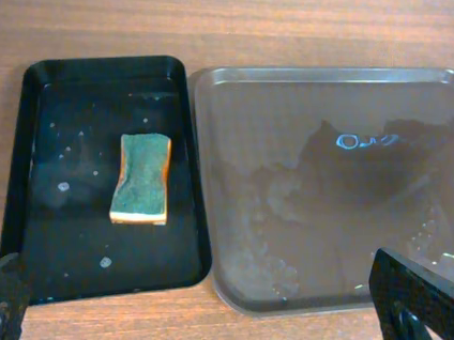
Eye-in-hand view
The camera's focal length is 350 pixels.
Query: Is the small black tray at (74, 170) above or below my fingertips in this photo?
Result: above
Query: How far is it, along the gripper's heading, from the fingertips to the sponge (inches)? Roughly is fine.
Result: 9
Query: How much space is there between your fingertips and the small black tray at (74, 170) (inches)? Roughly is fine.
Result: 13
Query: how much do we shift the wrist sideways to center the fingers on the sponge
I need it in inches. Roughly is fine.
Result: 2 to the left
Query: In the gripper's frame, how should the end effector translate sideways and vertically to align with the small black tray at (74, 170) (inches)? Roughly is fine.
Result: 6 to the left / 5 down
